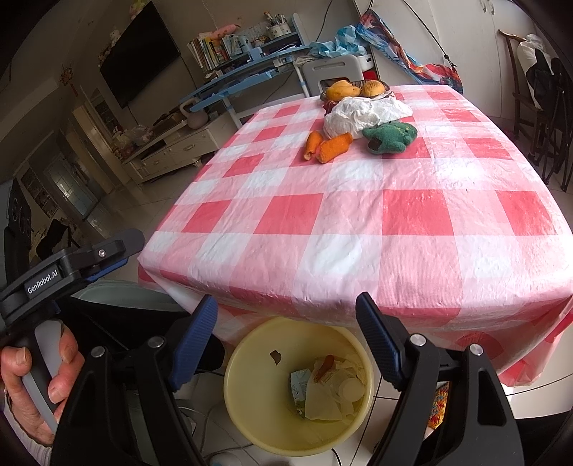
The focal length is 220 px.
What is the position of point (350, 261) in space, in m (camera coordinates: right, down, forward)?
(0.044, 0.014, 0.146)

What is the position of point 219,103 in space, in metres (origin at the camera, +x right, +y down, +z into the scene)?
(-0.521, -1.076, 1.431)

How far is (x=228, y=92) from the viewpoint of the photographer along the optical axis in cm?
93.5

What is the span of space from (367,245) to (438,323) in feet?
0.25

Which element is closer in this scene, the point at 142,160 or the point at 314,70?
the point at 314,70

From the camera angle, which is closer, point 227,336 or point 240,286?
point 240,286

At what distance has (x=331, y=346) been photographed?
395mm

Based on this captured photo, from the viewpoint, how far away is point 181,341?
2.91 inches

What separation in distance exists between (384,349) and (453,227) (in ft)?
0.37

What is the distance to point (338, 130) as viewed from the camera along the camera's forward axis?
9.85 inches

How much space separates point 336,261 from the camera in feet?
0.49

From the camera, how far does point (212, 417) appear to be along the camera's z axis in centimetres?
46.2

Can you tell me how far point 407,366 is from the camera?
0.206 feet

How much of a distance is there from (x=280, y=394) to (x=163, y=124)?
2.07 m

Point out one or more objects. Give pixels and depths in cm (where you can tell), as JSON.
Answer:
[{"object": "round pale-yellow plastic bin", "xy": [251, 430]}, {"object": "crumpled white plastic bag", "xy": [362, 113], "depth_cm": 21.9}, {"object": "red-and-white checked plastic tablecloth", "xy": [358, 222], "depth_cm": 16.6}]

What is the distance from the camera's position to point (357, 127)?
232 mm

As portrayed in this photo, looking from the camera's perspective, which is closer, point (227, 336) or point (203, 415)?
point (227, 336)

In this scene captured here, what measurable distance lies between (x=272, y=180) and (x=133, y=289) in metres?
0.54
